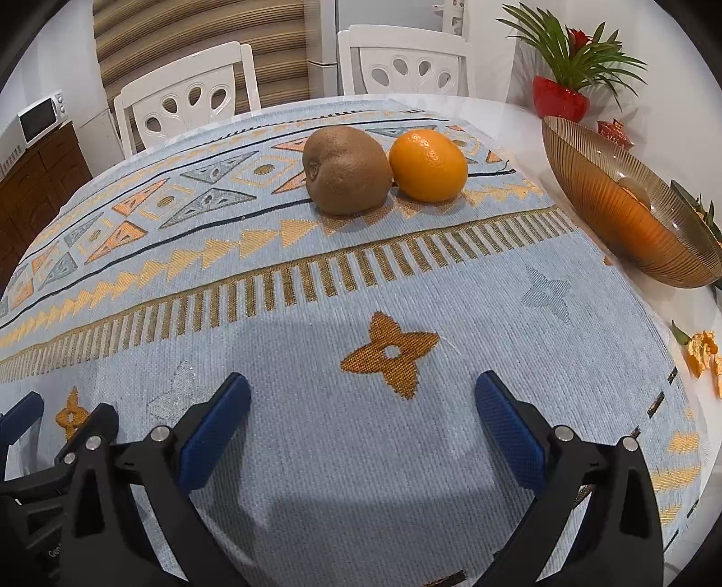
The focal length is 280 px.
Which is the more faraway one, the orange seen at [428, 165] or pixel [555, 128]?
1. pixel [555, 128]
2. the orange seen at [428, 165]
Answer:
1.
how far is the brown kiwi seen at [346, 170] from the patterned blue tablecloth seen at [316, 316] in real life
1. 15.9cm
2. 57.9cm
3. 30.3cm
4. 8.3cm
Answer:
4.
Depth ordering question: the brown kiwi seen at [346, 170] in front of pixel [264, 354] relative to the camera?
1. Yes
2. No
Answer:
2.
